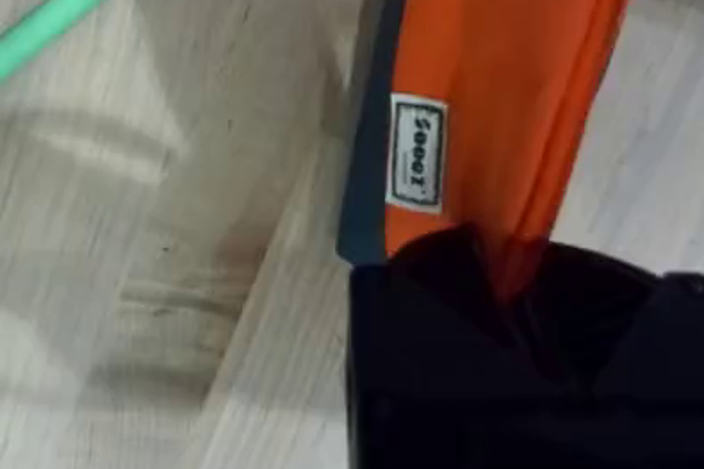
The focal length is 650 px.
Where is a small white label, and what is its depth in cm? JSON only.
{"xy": [416, 182], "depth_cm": 19.9}
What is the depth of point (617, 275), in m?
0.17
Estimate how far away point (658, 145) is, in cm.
29.5
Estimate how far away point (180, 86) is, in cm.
22.3
